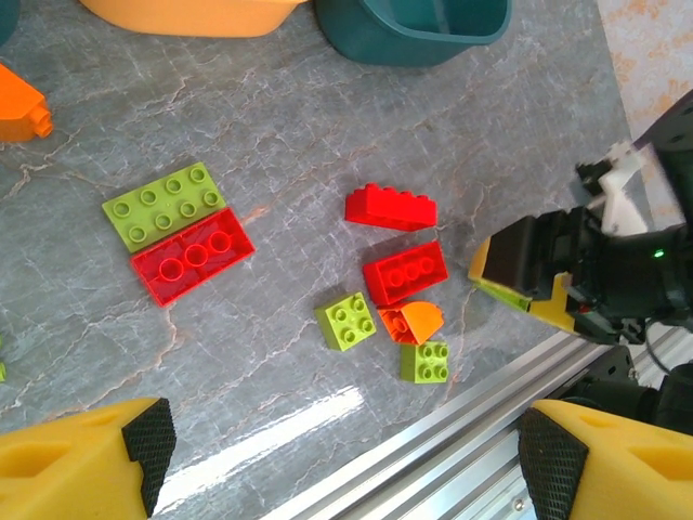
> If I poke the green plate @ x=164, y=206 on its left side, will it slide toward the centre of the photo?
Yes
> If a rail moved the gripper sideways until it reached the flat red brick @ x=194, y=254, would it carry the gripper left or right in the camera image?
Left
